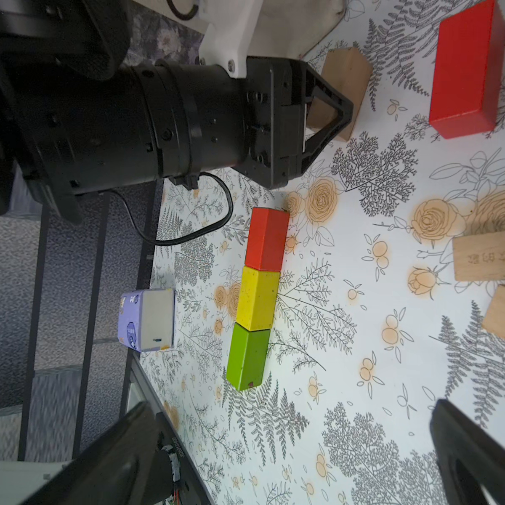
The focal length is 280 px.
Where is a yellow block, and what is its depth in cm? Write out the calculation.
Location: (258, 283)
Edge pixels: (252, 330), (261, 271)
Apparent span = √((261 - 252)² + (330 - 271)²) = 60 px
Physical span ≈ 5.9 cm
Distance from the camera = focal length · physical span / apparent span = 280 · 5.9 / 60 = 27.5 cm
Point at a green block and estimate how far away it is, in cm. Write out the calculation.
Location: (250, 342)
Edge pixels: (241, 390), (251, 331)
Apparent span = √((251 - 241)² + (390 - 331)²) = 60 px
Physical span ≈ 6.1 cm
Distance from the camera = focal length · physical span / apparent span = 280 · 6.1 / 60 = 28.5 cm
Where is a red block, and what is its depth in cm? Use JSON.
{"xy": [469, 64], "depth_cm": 15.7}
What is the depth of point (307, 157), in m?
0.203
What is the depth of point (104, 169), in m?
0.139
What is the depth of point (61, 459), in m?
0.623
